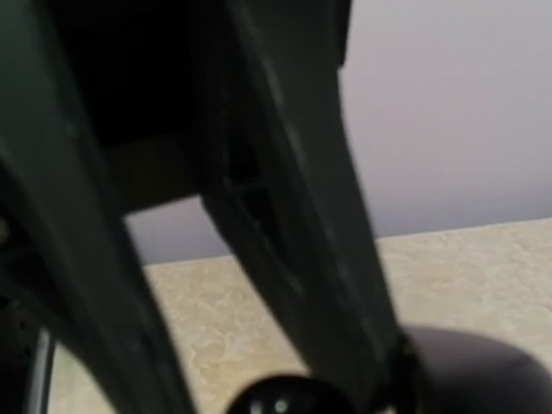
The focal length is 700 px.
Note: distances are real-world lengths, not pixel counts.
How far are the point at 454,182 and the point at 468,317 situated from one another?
265mm

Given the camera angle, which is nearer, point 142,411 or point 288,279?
point 142,411

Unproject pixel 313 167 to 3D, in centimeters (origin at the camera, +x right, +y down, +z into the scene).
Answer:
(0.5, -0.5, 8.9)

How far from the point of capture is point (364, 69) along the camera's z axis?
0.767 meters

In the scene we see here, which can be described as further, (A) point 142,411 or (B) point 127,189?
(B) point 127,189

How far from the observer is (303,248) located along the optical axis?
92 mm

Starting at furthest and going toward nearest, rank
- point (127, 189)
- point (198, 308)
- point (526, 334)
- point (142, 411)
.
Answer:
1. point (198, 308)
2. point (526, 334)
3. point (127, 189)
4. point (142, 411)

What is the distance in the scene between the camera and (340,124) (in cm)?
9.2

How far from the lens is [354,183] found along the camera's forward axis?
0.290ft

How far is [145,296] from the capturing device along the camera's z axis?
8.0cm

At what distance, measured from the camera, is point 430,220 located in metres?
0.855

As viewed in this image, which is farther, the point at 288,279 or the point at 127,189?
the point at 127,189

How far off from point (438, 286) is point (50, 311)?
1.984ft

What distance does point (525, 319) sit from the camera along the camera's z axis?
0.609 metres

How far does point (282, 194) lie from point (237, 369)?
48.2cm

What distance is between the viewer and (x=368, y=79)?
0.771 meters

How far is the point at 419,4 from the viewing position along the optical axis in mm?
753

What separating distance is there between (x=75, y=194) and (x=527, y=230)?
0.783 metres

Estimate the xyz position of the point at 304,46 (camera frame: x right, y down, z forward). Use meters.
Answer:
(0.004, -0.022, 0.096)

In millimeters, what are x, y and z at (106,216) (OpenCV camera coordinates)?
(-20, 1, 82)

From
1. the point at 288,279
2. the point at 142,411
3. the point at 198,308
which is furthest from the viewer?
the point at 198,308
